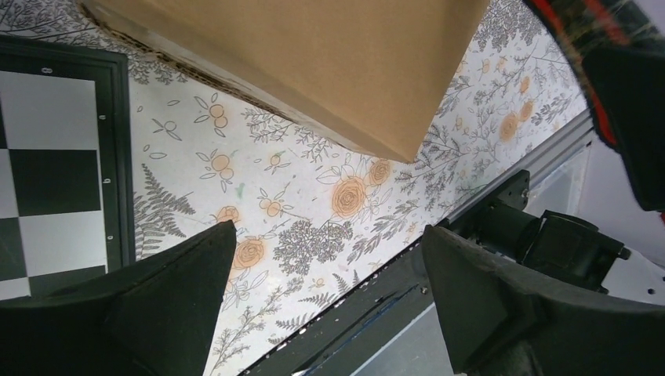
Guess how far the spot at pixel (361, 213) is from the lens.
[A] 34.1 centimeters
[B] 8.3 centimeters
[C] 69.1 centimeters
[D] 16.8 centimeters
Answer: [A]
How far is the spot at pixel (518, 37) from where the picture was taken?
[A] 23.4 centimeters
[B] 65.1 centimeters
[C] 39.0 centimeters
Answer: [C]
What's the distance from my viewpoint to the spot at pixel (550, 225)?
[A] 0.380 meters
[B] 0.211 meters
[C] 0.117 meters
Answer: [A]
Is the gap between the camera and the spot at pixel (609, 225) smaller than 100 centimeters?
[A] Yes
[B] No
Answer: [A]
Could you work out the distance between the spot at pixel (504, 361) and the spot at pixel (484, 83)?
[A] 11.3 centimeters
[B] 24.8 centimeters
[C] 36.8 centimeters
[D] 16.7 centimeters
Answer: [C]
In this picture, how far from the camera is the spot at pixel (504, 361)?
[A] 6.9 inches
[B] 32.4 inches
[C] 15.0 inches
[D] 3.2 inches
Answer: [D]
